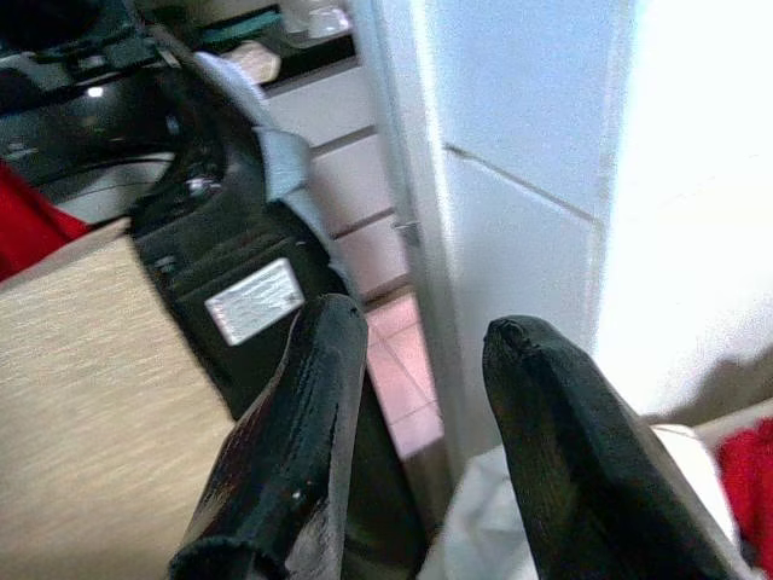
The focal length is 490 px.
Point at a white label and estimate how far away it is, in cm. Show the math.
Pixel: (248, 307)
Edges: (218, 325), (296, 279)
Span in the image = √((296 − 218)² + (325 − 279)²) = 91 px
Real span ≈ 6.5 cm
Depth = focal length × real span ÷ span in the image = 490 × 6.5 ÷ 91 = 35.0 cm
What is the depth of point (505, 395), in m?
0.09
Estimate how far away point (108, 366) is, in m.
0.32
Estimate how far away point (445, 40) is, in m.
0.23
